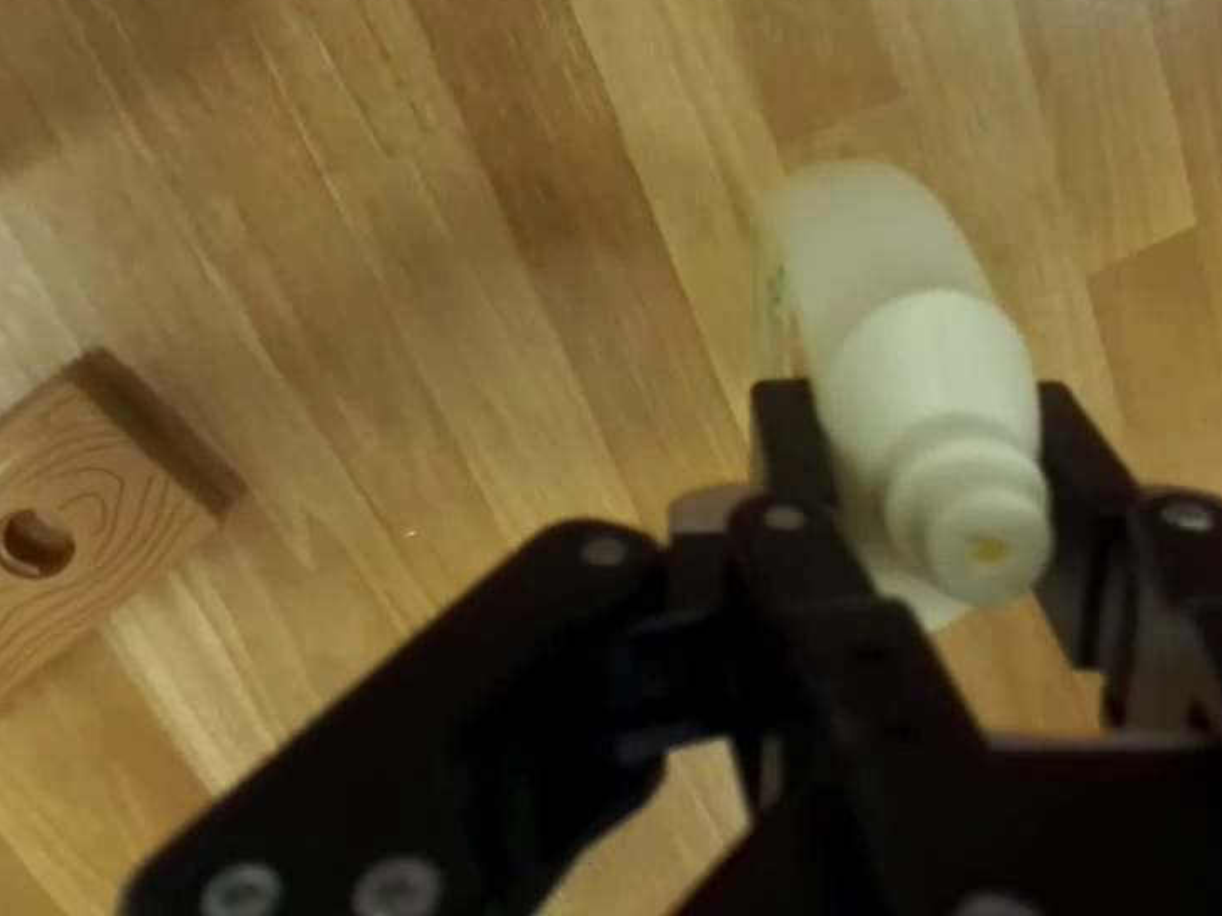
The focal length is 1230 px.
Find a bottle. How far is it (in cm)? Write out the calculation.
Pixel: (886, 325)
Edges: (823, 427), (1017, 330)
Size in the image = sqrt((1017 - 823)^2 + (427 - 330)^2) = 217 px
Physical size ≈ 2.8 cm
Distance = focal length * physical size / size in the image = 1230 * 2.8 / 217 = 15.9 cm
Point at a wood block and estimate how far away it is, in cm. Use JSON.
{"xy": [71, 506], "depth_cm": 21.8}
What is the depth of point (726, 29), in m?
0.22
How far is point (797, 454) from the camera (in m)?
0.14
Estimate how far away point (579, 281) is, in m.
0.23
